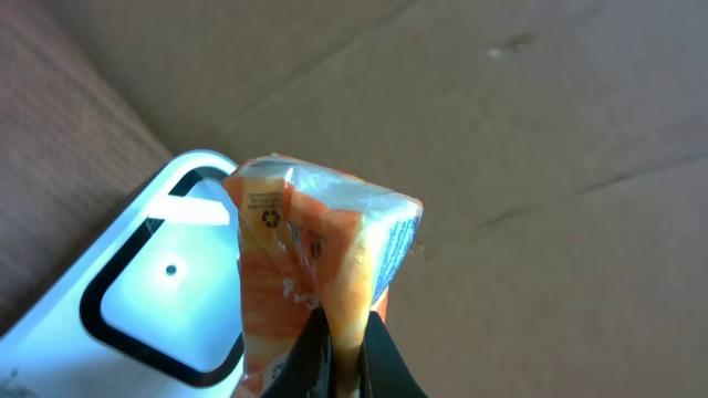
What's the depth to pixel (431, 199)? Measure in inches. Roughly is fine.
Roughly 9 in.

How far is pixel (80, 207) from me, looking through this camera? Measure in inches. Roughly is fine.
Roughly 8 in.

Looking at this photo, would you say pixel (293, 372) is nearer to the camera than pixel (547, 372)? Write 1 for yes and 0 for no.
1

